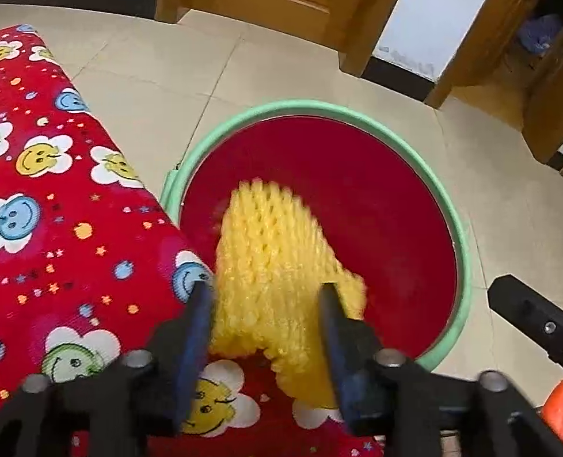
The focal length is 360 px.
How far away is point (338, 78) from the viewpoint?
1.431m

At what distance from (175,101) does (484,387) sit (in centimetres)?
116.7

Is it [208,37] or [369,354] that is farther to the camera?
[208,37]

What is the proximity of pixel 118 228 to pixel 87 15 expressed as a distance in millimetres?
1661

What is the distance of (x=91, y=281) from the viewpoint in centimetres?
14.3

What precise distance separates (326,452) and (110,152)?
19.6 cm

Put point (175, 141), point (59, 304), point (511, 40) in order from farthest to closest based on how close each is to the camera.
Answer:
1. point (511, 40)
2. point (175, 141)
3. point (59, 304)

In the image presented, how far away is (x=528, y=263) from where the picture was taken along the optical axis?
3.708 ft

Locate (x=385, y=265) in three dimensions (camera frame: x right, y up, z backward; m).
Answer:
(0.112, -0.040, -0.368)

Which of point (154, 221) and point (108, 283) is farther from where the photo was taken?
point (154, 221)

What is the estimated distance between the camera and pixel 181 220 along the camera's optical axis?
0.237 metres

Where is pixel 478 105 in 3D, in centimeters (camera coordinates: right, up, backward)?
(116.4, 69.4, -175.2)

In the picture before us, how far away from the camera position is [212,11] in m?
1.459

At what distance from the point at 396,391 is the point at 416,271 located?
26.5cm

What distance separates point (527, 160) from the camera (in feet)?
5.273

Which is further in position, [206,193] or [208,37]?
[208,37]

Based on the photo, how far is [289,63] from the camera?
54.50 inches

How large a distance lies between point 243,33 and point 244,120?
141.5cm

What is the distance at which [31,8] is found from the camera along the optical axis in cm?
117.0

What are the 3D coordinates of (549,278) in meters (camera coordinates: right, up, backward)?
(1.085, -0.225, -1.125)

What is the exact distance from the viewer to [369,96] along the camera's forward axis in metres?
1.415

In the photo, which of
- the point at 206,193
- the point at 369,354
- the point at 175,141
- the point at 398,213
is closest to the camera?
the point at 369,354

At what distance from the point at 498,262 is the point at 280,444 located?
121.6 cm
